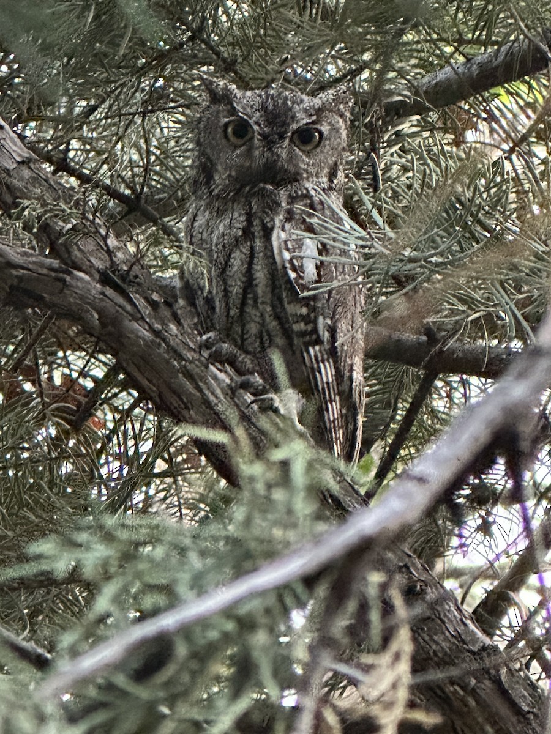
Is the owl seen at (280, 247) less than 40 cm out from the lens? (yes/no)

no

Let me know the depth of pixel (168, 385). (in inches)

Depth: 22.0 in.

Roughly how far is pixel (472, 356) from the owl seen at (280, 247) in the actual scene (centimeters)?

Estimated: 11.9 cm.

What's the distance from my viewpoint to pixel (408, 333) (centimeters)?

Its depth is about 69.5 cm.

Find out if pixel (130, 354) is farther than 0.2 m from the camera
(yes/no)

yes

